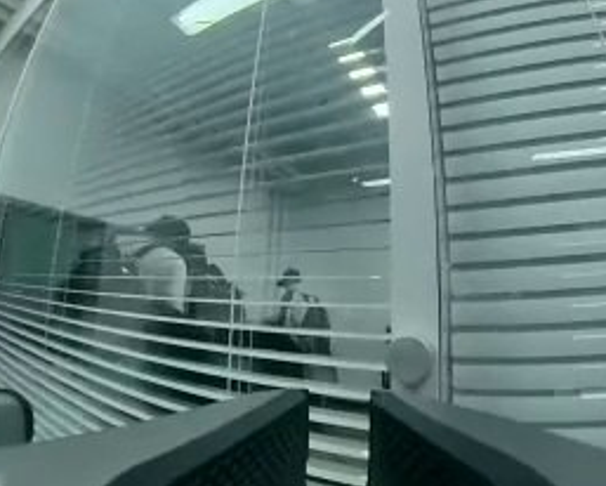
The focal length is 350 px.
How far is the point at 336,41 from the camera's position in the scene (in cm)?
33.0

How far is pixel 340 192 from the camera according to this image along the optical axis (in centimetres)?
30.1

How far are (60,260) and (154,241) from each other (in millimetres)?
261

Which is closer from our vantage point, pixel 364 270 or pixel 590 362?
pixel 590 362

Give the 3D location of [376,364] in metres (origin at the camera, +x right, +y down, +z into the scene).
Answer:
(0.054, 0.092, 0.257)

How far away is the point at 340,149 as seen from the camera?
0.307 metres

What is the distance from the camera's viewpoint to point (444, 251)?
23.0cm

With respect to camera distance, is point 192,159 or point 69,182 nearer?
point 192,159

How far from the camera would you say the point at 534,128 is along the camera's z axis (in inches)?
8.51

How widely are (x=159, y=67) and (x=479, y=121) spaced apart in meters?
0.469

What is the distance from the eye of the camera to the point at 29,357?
56.1cm

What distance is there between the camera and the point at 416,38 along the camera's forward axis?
0.829 feet

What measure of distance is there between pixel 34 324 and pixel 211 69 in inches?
21.15

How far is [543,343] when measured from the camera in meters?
0.196

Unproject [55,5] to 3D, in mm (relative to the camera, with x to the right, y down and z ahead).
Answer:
(-837, -760, 929)

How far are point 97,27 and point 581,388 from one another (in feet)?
3.249

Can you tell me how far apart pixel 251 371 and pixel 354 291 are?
0.412 feet

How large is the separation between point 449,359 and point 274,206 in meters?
0.205

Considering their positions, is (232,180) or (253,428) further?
(232,180)

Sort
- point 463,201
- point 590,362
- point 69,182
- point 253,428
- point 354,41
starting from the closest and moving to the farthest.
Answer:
1. point 253,428
2. point 590,362
3. point 463,201
4. point 354,41
5. point 69,182

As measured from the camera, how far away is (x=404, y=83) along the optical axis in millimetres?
253

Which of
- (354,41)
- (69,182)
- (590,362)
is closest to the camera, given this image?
(590,362)

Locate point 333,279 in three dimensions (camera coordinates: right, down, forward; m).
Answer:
(0.025, 0.030, 0.291)
